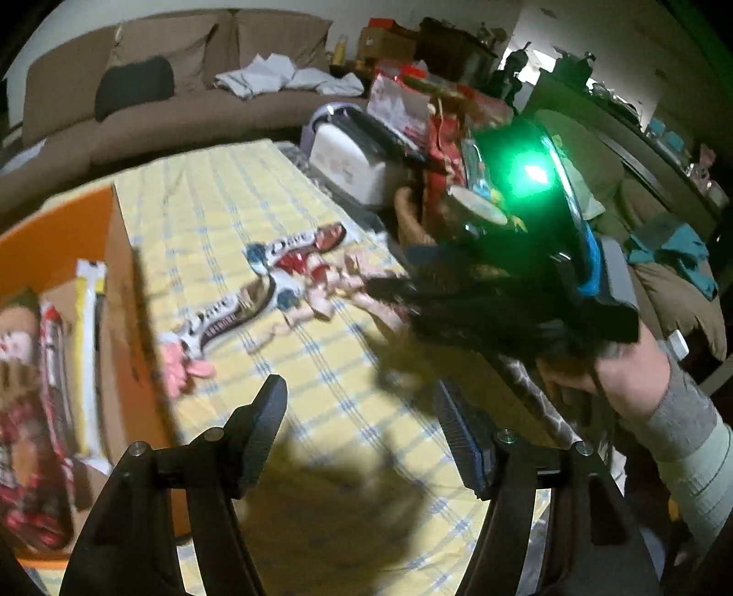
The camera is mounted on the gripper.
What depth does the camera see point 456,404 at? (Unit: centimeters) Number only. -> 9.4
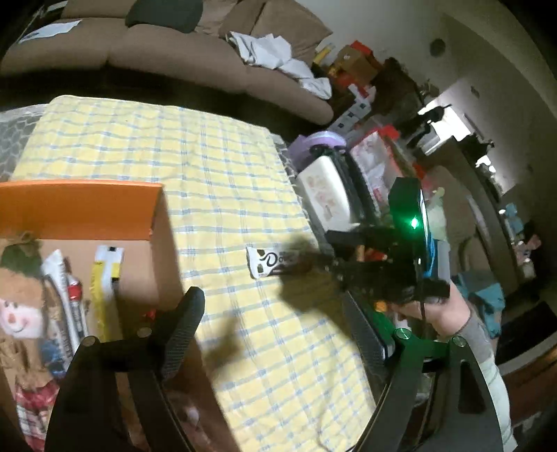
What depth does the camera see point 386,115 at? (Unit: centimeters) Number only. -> 186.5
